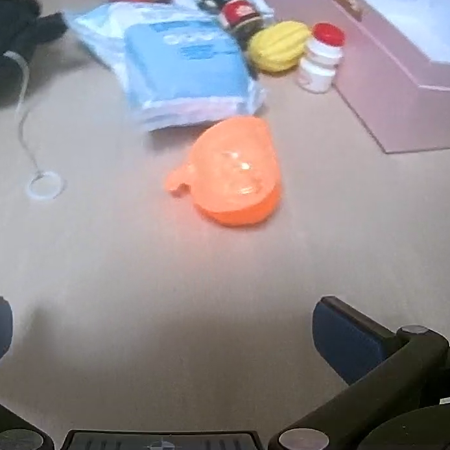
Input: If someone blew on the red cap at column 329, row 35 from the side facing away from the middle of the photo, which way would it drift in the image, right or left?
A. right B. left
Output: B
Input: If I exchange the positions of the yellow toy at column 279, row 45 and the blue-and-white packet at column 181, row 66, which way does the yellow toy at column 279, row 45 travel in this photo, right or left?
A. left B. right
Output: A
Input: Suppose the image were accidentally flipped horizontally. Would the red cap at column 329, row 35 then show up to the right or left of the orange plastic toy at column 234, row 170?
A. left B. right
Output: A
Input: Suppose a toss meant for the blue-and-white packet at column 181, row 66 hit the yellow toy at column 279, row 45 instead. Did it go wide to the right or left of the target, as seen by the camera?
A. left B. right
Output: B
